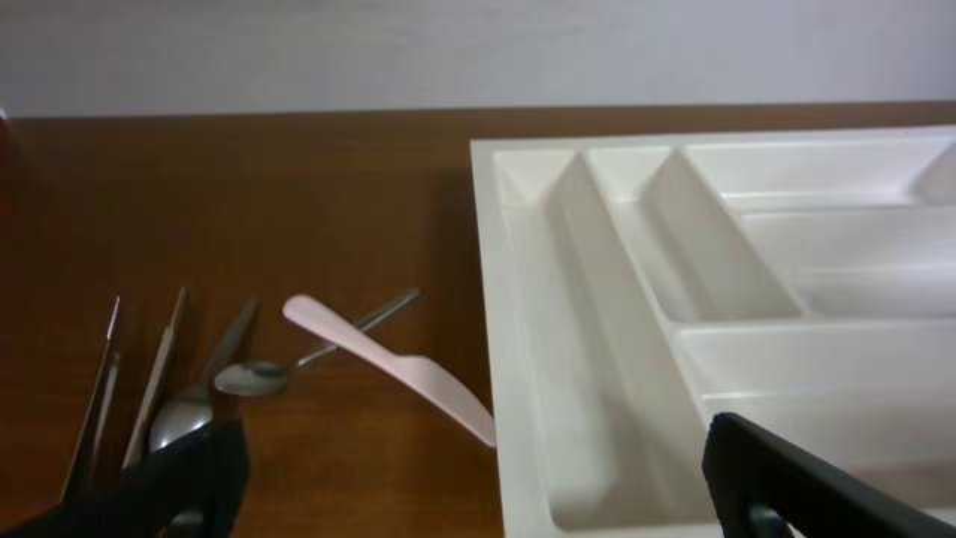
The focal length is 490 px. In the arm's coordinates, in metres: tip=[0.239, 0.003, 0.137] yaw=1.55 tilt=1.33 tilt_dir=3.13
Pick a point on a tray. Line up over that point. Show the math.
Tray: pixel (719, 268)
Where the gripper would land: below the image
Error right in the image ≈ 0.166 m
Error up in the image ≈ 0.209 m
Image right, in the arm's axes = (cos(yaw), sin(yaw)) = (cos(1.55), sin(1.55)) = (0.021, 1.000)
Image up, in the arm's axes = (-sin(yaw), cos(yaw)) = (-1.000, 0.021)
Move = error right * image right + error up * image up = 0.166 * (0.021, 1.000) + 0.209 * (-1.000, 0.021) = (-0.206, 0.170) m
New position = tip + move = (0.239, 0.003) + (-0.206, 0.170) = (0.033, 0.173) m
Distance to move = sqrt((-0.206)^2 + 0.170^2) = 0.267 m
Already lined up (within 0.02 m)? 0.267 >= 0.02, so no
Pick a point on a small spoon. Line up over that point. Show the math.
Small spoon: pixel (257, 378)
Where the gripper would land: below the image
Error right in the image ≈ -0.130 m
Error up in the image ≈ 0.122 m
Image right, in the arm's axes = (cos(yaw), sin(yaw)) = (cos(1.55), sin(1.55)) = (0.021, 1.000)
Image up, in the arm's axes = (-sin(yaw), cos(yaw)) = (-1.000, 0.021)
Move = error right * image right + error up * image up = -0.130 * (0.021, 1.000) + 0.122 * (-1.000, 0.021) = (-0.125, -0.127) m
New position = tip + move = (0.239, 0.003) + (-0.125, -0.127) = (0.114, -0.124) m
Distance to move = sqrt((-0.125)^2 + (-0.127)^2) = 0.178 m
Already lined up (within 0.02 m)? 0.178 >= 0.02, so no
